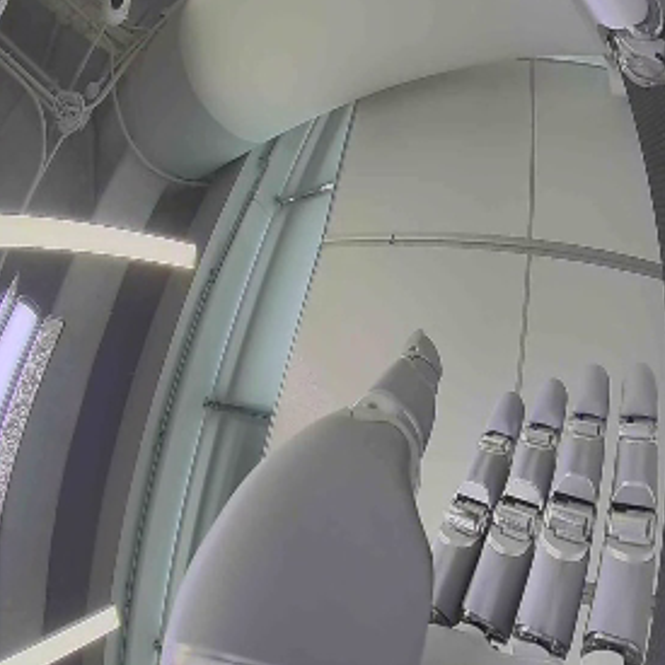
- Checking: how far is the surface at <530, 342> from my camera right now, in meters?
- about 0.802 m
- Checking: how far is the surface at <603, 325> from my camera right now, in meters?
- about 0.708 m
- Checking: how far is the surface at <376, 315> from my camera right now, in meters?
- about 1.104 m
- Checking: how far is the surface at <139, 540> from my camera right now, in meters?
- about 1.485 m
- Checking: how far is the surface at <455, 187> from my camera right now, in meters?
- about 1.103 m
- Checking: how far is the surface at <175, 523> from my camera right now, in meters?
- about 1.738 m
